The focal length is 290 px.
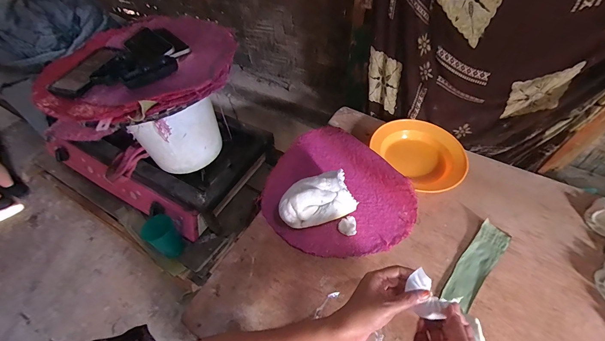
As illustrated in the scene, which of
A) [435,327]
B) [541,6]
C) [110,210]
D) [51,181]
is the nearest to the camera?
[435,327]

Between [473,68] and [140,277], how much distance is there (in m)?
1.721

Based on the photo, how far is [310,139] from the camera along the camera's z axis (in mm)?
764

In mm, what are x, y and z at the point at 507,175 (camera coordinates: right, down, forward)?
(493, 13, 696)

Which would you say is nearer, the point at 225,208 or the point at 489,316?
the point at 489,316

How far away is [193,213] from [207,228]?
99mm

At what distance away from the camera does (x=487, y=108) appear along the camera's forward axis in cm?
66.6

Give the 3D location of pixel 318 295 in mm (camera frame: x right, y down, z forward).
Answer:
(29, 226, 526)

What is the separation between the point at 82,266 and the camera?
5.244 feet

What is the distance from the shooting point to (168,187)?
0.796 metres

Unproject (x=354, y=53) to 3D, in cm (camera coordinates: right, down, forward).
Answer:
(14.4, -32.5, 80.2)

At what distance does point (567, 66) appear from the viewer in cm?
53.0

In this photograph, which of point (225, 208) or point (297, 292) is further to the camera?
point (225, 208)

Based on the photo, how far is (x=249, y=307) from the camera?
1.689 ft

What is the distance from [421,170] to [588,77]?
337mm

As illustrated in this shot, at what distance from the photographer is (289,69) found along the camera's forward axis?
43.11 inches

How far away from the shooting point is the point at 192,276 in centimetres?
80.3

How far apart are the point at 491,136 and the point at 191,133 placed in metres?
0.730

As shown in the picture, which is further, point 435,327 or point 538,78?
point 538,78

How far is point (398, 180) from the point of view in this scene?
1.959ft

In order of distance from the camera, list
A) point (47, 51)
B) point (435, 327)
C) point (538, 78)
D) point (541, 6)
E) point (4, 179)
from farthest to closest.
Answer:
point (4, 179) → point (47, 51) → point (538, 78) → point (541, 6) → point (435, 327)

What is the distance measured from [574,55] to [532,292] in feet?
1.418

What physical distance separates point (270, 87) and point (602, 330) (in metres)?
1.047
